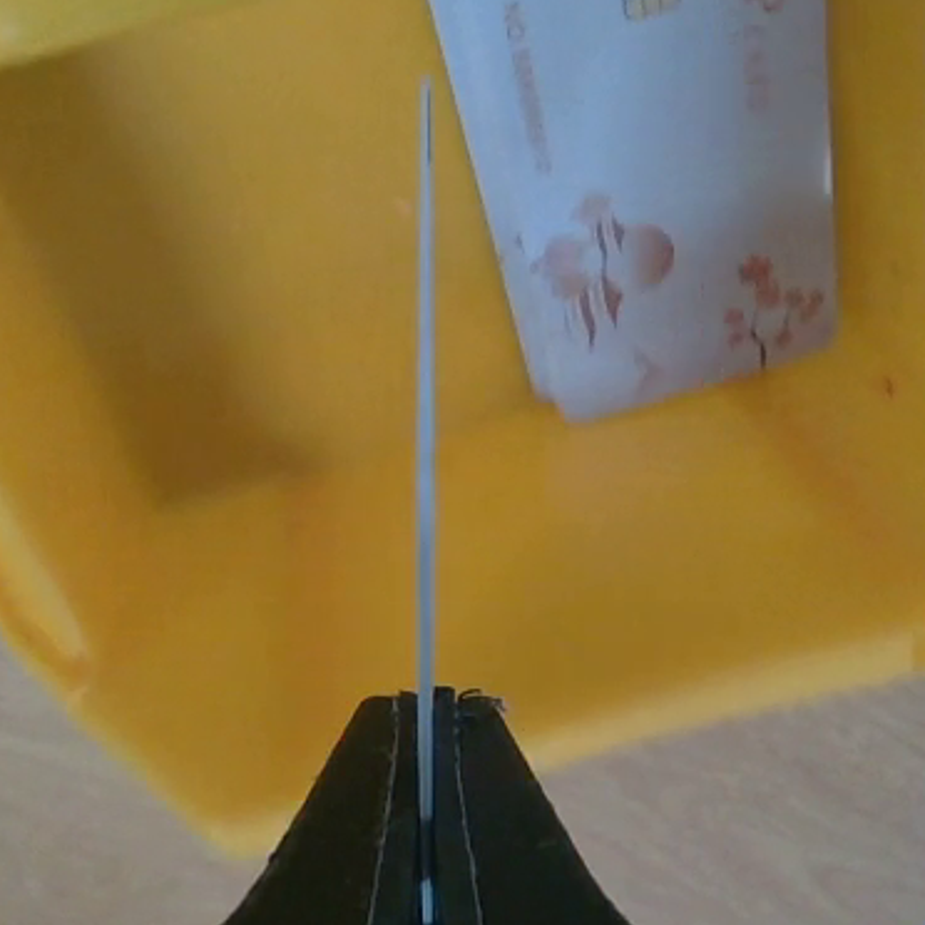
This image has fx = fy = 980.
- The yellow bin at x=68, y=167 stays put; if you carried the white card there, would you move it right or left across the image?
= left
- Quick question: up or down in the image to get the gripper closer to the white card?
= up
